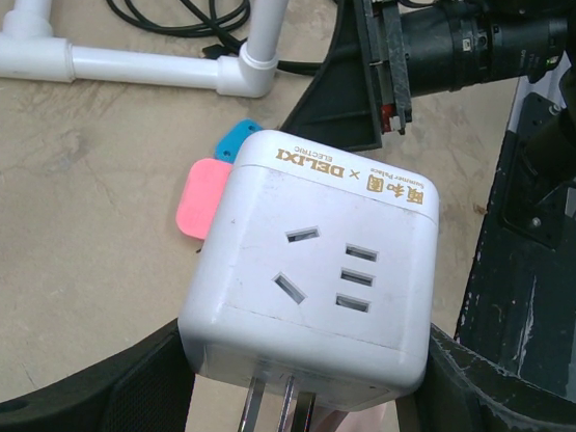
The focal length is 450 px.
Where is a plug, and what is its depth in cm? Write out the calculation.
Location: (304, 323)
Endpoints: (196, 270), (427, 342)
Span in the image = sqrt((427 - 196)**2 + (342 - 270)**2) = 242 px
Actual span ~ 5.3 cm
Depth = focal length * actual span / span in the image = 450 * 5.3 / 242 = 9.9 cm
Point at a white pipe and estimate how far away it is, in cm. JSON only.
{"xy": [100, 63], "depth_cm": 36.4}
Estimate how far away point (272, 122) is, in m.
0.422
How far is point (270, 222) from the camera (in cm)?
10.2
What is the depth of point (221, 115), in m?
0.408
